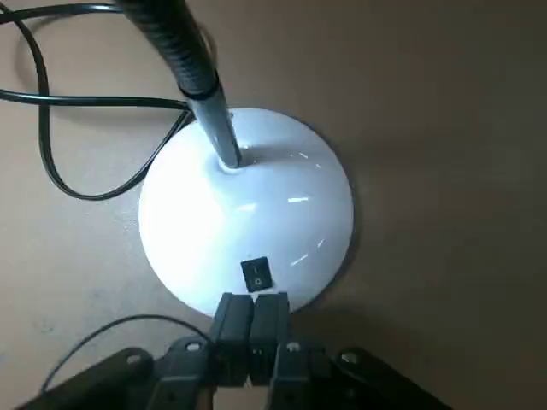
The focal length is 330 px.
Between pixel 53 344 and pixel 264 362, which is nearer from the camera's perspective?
pixel 264 362

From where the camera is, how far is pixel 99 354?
0.216 m

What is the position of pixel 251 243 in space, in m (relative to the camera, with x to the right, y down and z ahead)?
(-0.015, 0.022, 0.207)

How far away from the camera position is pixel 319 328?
22.0 centimetres

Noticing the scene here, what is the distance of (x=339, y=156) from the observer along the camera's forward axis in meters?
0.226

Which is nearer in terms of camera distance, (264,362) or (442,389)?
(264,362)

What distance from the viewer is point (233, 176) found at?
207 millimetres

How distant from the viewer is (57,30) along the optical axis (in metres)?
0.225

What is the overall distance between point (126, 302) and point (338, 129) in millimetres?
184

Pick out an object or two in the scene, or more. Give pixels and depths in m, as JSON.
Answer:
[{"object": "switch", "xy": [255, 274], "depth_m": 0.191}]

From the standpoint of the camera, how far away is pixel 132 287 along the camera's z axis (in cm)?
21.9

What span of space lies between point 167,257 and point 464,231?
0.655 feet

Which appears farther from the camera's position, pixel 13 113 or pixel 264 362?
pixel 13 113

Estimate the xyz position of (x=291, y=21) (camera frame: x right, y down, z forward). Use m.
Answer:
(0.011, -0.131, 0.230)

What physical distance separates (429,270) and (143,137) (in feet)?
0.702

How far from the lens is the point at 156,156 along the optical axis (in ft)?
0.704

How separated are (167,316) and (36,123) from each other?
158mm

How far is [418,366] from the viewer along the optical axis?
220mm
